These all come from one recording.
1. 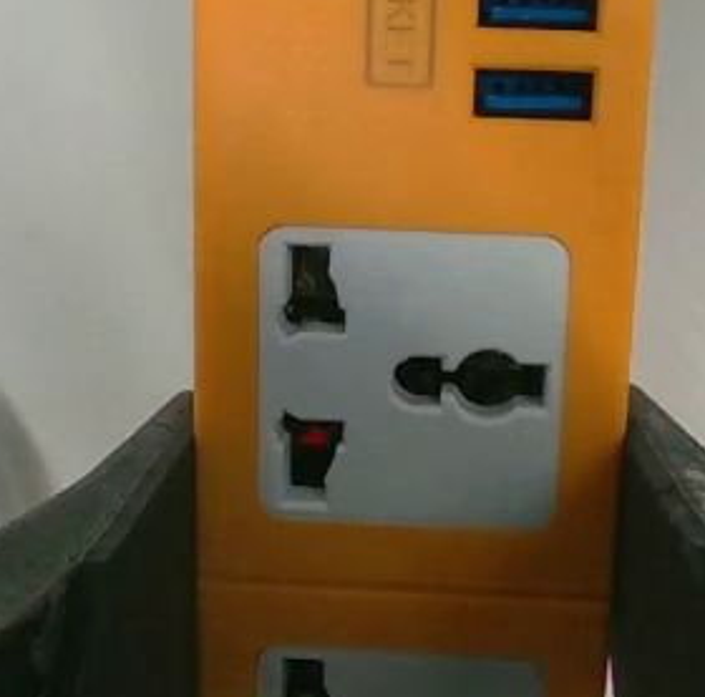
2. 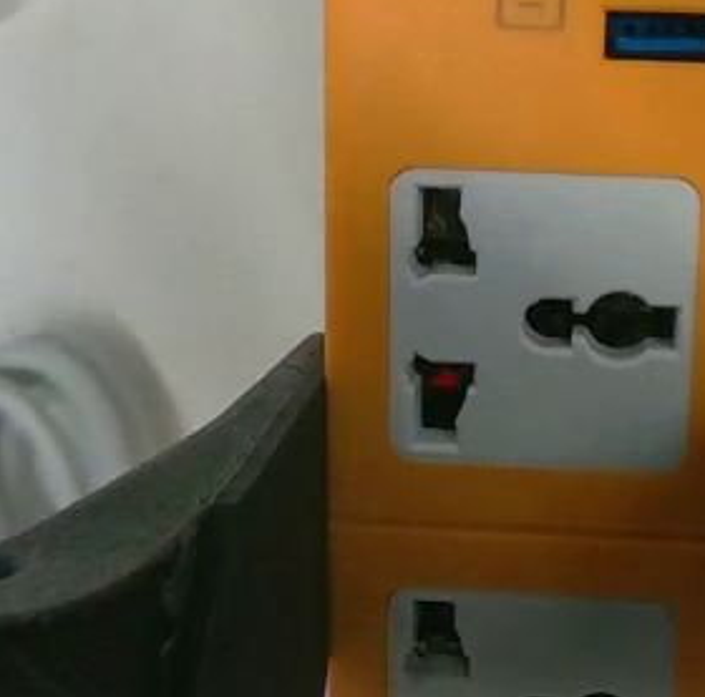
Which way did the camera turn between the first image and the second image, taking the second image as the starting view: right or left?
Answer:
right
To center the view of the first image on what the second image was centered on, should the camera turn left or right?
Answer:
left
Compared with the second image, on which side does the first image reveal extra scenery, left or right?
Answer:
right
